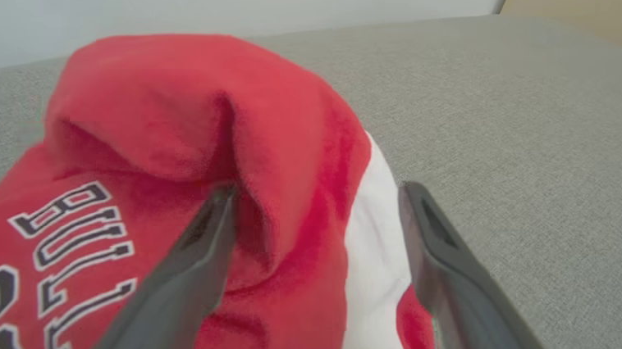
Prompt: The spot at pixel 328,8 is further than the spot at pixel 605,267 by how much?
Response: 37.1 cm

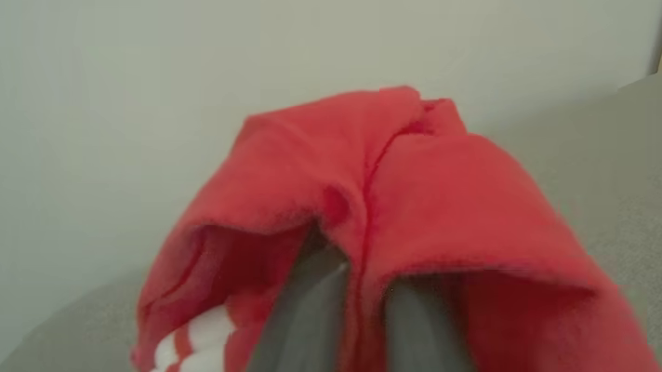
Prompt: The spot at pixel 479,31 is further than the spot at pixel 105,227 by how much?
Response: 13.0 cm

